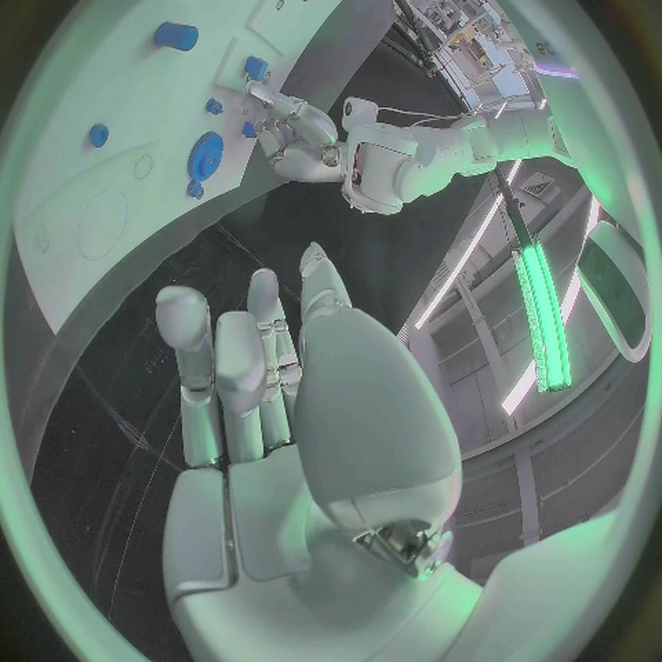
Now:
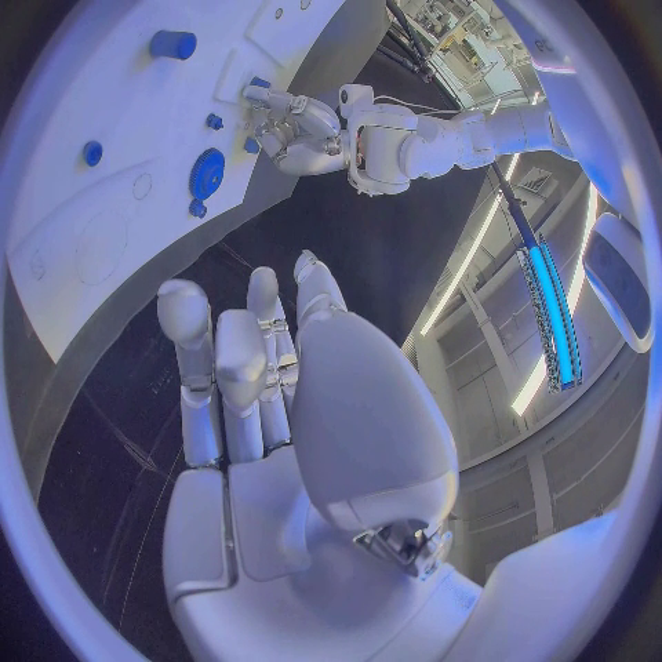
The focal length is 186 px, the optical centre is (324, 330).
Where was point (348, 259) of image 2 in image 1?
[344, 248]
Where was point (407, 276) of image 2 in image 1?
[403, 268]
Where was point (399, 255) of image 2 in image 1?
[395, 247]
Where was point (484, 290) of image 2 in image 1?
[480, 289]
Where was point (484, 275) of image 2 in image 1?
[481, 274]
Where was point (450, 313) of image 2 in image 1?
[445, 309]
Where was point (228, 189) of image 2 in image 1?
[225, 172]
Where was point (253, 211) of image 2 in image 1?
[250, 195]
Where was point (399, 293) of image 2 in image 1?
[394, 284]
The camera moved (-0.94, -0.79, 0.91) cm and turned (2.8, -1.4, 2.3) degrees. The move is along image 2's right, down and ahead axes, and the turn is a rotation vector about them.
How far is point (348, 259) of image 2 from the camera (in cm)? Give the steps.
Match in image 1: (344, 248)
Lens distortion: too large to triangulate
Depth ~ 113.1 cm
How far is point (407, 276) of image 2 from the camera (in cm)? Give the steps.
Match in image 1: (403, 268)
Lens distortion: too large to triangulate
Depth ~ 120.8 cm
